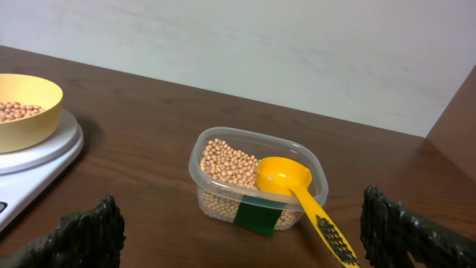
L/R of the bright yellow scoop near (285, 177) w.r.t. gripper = right
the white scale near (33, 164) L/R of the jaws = left
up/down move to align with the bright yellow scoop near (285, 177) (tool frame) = 0.095 m down
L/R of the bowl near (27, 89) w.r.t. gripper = left
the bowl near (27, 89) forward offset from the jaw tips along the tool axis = 0.227 m
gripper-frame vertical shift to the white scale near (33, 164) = 0.070 m down
